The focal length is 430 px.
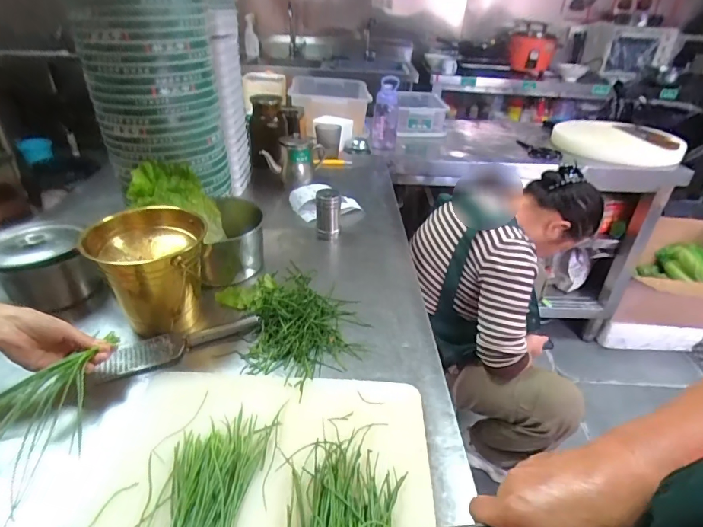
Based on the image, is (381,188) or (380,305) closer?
(380,305)

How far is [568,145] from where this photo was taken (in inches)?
67.85

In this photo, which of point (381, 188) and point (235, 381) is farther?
point (381, 188)

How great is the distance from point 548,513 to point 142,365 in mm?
507

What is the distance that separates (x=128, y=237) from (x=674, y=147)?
188.8 cm

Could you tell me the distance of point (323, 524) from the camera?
0.37m

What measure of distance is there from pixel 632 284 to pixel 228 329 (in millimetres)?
1621

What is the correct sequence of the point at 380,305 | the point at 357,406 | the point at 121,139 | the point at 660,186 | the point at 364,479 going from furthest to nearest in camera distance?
the point at 660,186 > the point at 121,139 > the point at 380,305 > the point at 357,406 > the point at 364,479

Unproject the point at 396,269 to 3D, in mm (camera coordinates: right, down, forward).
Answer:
(82, 12, 768)

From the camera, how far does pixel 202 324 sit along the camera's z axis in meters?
0.67

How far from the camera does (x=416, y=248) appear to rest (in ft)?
3.66

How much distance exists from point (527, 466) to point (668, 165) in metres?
1.76

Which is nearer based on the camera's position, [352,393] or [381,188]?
[352,393]

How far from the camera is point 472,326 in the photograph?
3.482 ft

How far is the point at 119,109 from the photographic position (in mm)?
782

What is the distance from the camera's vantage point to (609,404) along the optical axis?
152.9 cm

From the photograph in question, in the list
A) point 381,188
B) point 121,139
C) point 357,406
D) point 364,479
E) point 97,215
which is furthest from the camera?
point 381,188

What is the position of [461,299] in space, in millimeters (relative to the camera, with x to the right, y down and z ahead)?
(268, 88, 1036)

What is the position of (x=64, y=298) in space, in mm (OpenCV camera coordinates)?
(-464, 57, 688)

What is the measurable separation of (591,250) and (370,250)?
123.8 cm

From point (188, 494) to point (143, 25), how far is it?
113.2 centimetres

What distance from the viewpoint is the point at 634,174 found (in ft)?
4.96

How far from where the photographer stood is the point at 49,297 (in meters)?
0.68
